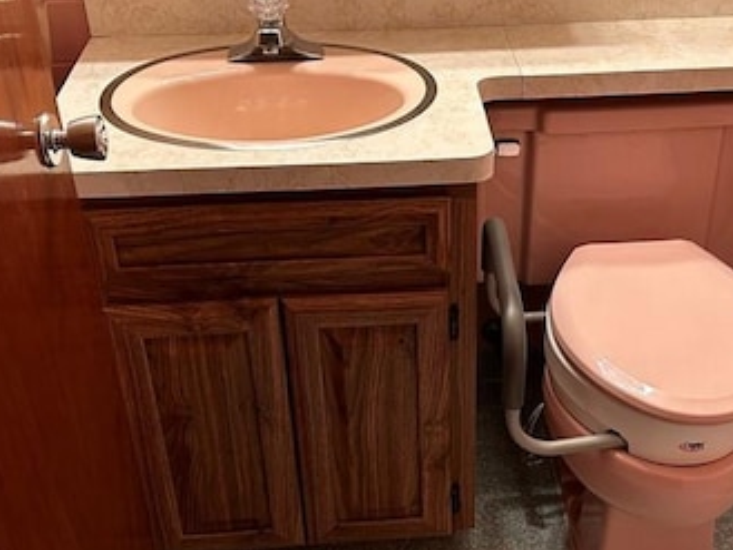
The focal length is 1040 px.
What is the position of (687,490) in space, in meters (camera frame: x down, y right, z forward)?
(0.30, 0.45, 1.41)

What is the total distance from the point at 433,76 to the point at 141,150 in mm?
459

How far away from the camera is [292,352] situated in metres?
1.47

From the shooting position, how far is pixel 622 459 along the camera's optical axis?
144 cm

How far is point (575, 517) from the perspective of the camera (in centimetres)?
172

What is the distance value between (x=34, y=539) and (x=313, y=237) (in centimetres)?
56

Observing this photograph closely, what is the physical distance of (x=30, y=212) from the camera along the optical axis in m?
1.01

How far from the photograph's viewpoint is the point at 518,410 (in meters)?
1.46

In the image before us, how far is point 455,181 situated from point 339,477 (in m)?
0.53

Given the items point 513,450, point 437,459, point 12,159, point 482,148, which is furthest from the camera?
point 513,450

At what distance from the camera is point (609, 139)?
5.41 ft

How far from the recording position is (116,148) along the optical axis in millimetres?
1366

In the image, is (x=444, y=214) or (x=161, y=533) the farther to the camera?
(x=161, y=533)

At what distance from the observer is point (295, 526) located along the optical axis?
1642mm

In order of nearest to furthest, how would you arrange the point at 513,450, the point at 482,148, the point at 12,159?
the point at 12,159 → the point at 482,148 → the point at 513,450

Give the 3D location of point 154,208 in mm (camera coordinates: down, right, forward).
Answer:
(-85, -269, 1366)

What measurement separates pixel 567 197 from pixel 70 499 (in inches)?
37.9

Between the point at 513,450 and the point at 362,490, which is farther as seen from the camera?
the point at 513,450

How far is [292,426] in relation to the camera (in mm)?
1542

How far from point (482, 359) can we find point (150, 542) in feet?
2.59

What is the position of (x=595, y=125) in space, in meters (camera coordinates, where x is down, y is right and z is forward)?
(-0.24, 0.36, 1.63)

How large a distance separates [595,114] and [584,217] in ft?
0.61
